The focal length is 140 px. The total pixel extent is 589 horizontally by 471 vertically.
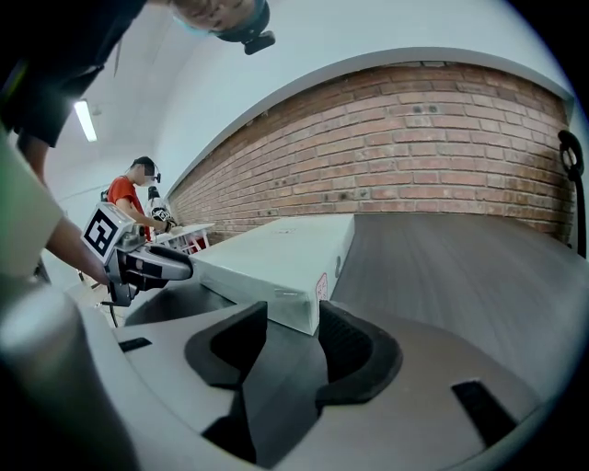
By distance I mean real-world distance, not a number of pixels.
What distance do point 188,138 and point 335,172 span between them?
159.2 centimetres

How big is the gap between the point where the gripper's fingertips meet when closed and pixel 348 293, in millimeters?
119

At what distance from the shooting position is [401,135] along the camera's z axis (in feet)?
1.384

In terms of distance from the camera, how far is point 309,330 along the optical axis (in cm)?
11.6

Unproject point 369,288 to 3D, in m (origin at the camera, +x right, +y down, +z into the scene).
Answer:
(0.111, 0.083, 0.182)

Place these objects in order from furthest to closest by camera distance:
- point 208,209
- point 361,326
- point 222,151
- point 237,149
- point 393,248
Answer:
point 208,209, point 222,151, point 237,149, point 393,248, point 361,326

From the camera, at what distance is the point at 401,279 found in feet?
0.590

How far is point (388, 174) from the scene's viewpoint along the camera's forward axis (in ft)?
1.661

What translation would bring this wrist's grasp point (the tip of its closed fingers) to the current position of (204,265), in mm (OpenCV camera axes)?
(-122, -5, 71)

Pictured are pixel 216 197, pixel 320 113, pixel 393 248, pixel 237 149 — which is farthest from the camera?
pixel 216 197

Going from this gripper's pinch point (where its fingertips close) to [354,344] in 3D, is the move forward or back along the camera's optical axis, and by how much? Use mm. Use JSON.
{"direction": "back", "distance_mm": 51}

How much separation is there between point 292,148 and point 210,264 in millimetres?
754

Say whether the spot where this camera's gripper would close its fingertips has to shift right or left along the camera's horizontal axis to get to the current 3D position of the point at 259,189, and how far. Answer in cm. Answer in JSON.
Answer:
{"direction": "left", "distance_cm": 23.2}

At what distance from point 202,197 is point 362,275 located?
1.816m

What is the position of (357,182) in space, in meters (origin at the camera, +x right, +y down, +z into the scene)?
(0.293, -0.231, 0.591)

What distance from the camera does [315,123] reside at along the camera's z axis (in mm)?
598

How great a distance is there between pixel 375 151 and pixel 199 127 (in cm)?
142.7

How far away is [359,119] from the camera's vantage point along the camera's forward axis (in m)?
0.488

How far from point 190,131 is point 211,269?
1692 mm

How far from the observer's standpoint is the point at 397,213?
0.518 m

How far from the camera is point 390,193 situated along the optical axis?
20.72 inches

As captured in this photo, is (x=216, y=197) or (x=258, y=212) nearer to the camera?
(x=258, y=212)

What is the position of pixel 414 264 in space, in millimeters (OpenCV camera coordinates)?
(217, 58, 202)

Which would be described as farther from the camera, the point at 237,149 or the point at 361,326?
the point at 237,149

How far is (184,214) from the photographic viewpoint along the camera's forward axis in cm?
209.0

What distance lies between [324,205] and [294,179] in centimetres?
22.6

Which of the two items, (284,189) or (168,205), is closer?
(284,189)
